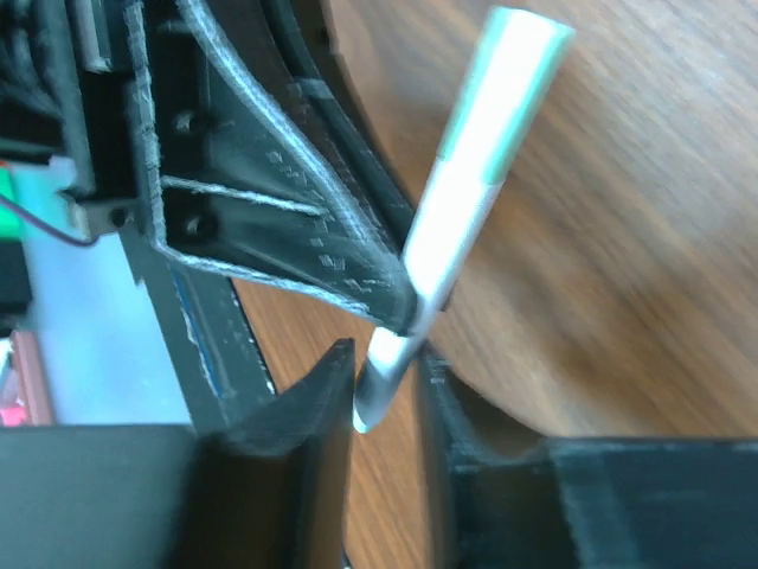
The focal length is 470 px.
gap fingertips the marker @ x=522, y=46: 95 mm
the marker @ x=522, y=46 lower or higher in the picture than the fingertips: higher
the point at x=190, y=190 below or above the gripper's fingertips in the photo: above
